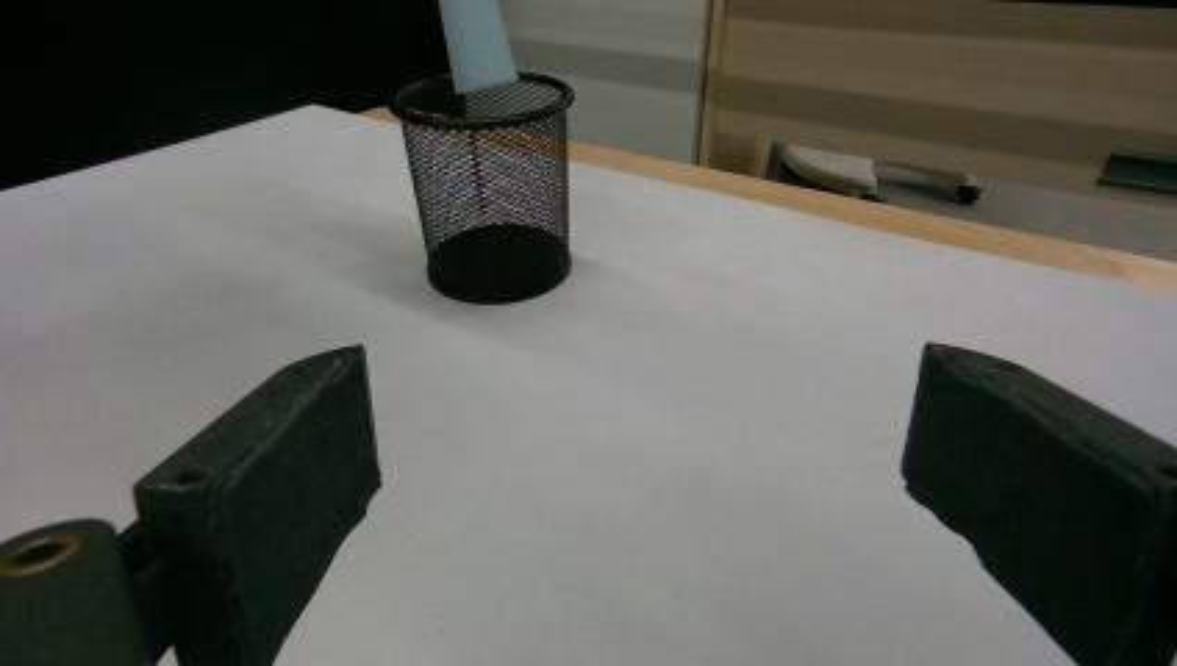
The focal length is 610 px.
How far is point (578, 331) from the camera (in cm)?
29.9
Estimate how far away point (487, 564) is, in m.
0.19
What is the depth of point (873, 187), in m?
1.79
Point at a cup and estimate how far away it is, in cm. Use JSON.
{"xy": [489, 190], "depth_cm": 28.6}
